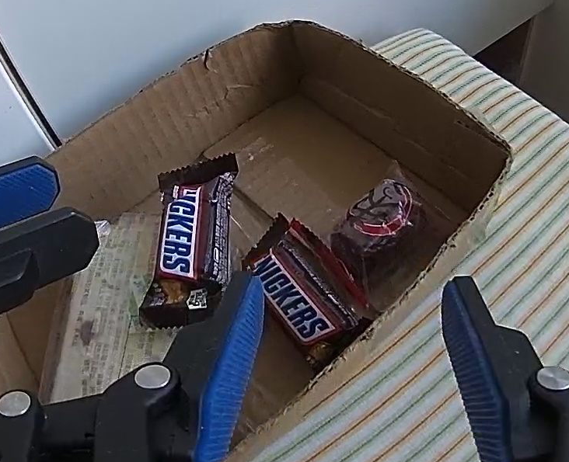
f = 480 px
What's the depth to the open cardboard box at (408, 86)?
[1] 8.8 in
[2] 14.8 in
1
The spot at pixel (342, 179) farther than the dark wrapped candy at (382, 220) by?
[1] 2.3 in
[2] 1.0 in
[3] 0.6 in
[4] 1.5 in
1
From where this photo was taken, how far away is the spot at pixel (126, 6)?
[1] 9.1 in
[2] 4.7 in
1
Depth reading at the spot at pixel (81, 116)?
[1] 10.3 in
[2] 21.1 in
1
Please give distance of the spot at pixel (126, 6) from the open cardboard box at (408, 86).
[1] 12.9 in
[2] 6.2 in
2
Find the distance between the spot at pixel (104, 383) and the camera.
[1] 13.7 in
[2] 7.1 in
2
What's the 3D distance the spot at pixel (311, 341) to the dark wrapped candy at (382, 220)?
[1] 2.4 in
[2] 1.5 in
1
